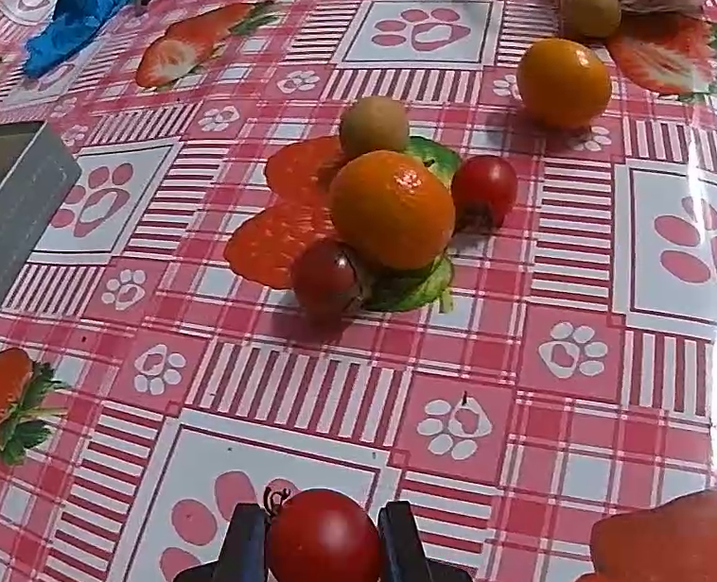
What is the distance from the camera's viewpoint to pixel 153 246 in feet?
0.705

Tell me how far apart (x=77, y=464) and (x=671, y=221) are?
8.37 inches

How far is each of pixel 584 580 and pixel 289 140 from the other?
192 mm

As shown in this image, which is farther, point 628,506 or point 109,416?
point 109,416

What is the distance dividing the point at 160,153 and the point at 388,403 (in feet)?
0.536

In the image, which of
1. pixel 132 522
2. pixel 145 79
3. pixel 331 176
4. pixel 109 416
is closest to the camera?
pixel 132 522

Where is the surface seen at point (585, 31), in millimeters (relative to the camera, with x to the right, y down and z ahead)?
(105, -122, 237)

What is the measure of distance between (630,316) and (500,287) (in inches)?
1.60

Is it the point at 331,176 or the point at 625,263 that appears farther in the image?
the point at 331,176

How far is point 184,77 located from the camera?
0.287 meters

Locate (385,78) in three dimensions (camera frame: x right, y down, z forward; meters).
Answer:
(0.013, -0.095, 0.248)

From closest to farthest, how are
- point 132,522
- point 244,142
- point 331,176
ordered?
point 132,522 < point 331,176 < point 244,142

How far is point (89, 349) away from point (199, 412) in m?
0.055

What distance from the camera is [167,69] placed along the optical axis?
0.298 m

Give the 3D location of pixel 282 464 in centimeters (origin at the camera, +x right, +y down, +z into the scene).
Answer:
(-2.1, 4.8, 15.6)

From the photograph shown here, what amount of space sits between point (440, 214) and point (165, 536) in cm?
12.1

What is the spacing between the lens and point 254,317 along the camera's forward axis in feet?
0.617

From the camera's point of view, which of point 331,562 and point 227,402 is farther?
point 227,402

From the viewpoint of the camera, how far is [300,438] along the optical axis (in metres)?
0.160

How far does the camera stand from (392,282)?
0.185 meters

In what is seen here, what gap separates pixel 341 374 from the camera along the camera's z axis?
0.169m

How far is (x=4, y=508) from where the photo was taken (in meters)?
0.164

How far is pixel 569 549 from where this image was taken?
127mm
